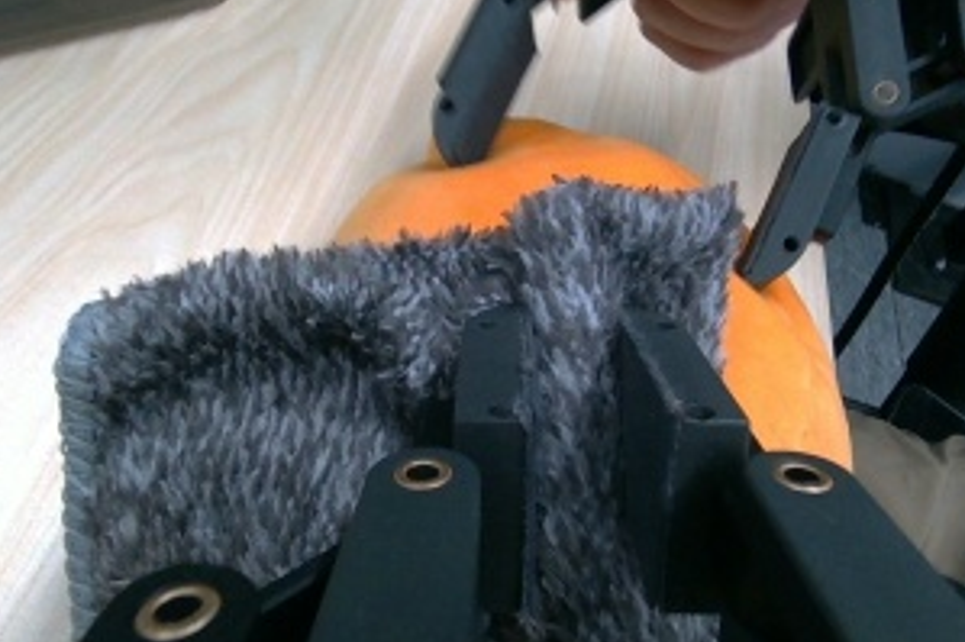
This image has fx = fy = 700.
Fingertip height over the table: 0.093 metres.
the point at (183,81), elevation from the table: 0.000 metres.
